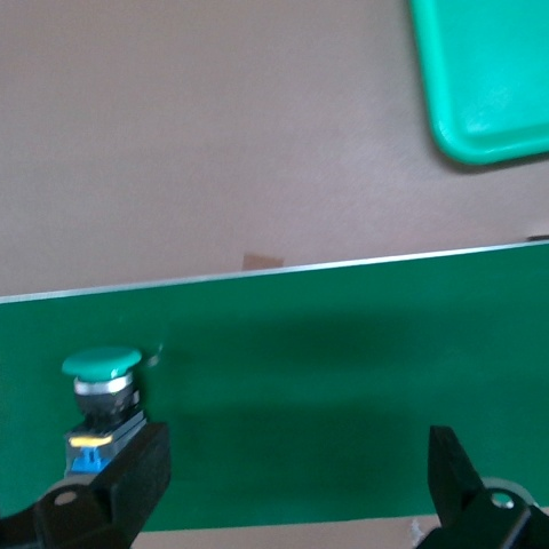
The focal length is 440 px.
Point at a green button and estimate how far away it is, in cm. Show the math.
Pixel: (98, 365)
Edge pixels: (62, 369), (140, 360)
Size in the image = √((140 - 62)² + (369 - 360)²) = 79 px
Actual size ≈ 4.0 cm
Distance = focal length · actual size / size in the image = 440 · 4.0 / 79 = 22.3 cm
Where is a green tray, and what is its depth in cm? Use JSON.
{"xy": [531, 77], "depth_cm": 29.5}
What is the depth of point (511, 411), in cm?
24.2
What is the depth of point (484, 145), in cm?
28.2
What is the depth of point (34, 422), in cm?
26.0
